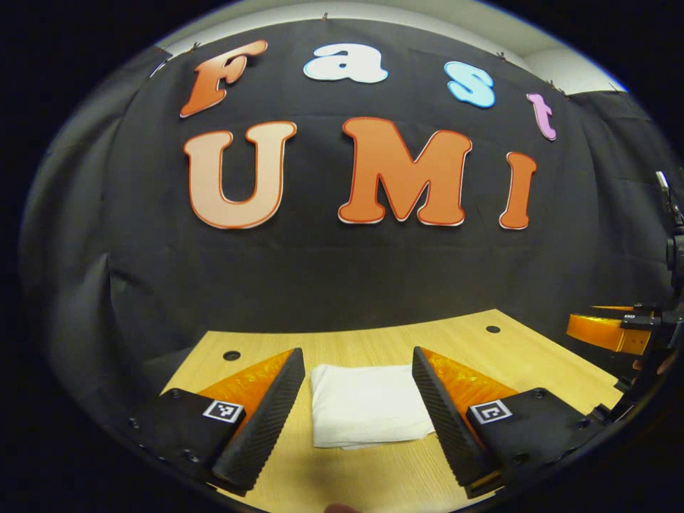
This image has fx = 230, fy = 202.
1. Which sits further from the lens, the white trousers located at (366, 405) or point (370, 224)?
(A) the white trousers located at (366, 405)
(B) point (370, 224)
B
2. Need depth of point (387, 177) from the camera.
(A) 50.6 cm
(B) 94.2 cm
A
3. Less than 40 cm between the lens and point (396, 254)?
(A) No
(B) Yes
A
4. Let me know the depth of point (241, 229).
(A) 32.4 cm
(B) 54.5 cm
B
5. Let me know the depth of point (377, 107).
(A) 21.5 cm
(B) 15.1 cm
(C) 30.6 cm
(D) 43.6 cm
D
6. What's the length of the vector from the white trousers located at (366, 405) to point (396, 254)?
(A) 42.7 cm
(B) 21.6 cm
A
